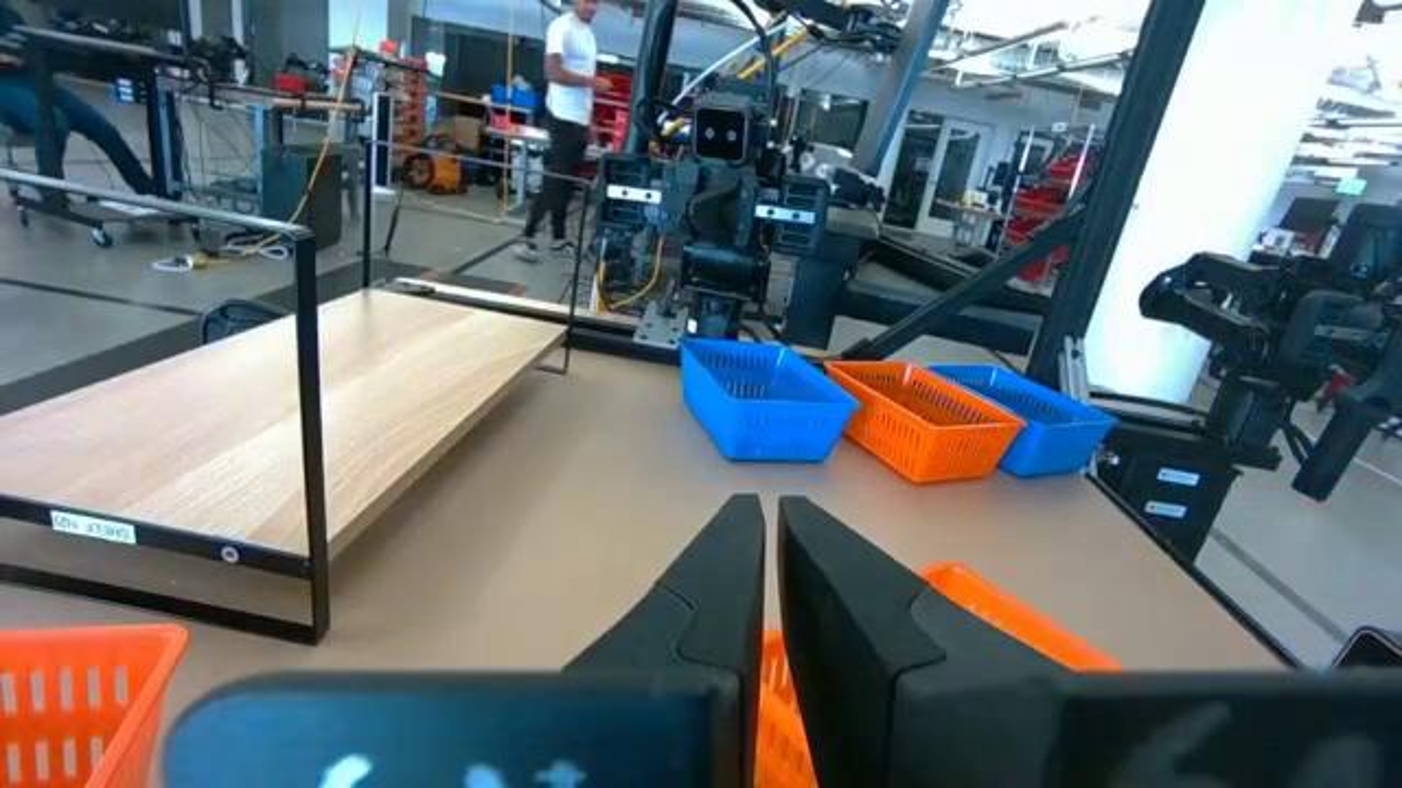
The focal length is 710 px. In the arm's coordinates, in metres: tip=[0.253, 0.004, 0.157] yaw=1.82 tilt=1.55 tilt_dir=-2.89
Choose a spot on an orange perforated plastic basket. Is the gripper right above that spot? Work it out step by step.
Orange perforated plastic basket: pixel (780, 743)
Going straight down, the gripper lands: below the image
Gap right in the image ≈ 0.045 m
Gap up in the image ≈ 0.109 m
Image right, in the arm's axes = (cos(yaw), sin(yaw)) = (cos(1.82), sin(1.82)) = (-0.247, 0.969)
Image up, in the arm's axes = (-sin(yaw), cos(yaw)) = (-0.969, -0.247)
Move = gap right × image right + gap up × image up = 0.045 × (-0.247, 0.969) + 0.109 × (-0.969, -0.247) = (-0.117, 0.017) m
Target = tip + move = (0.253, 0.004) + (-0.117, 0.017) = (0.136, 0.021) m
Distance to move = √((-0.117)² + 0.017²) = 0.118 m
Lined up (within 0.02 m)? 0.118 ≥ 0.02, so no
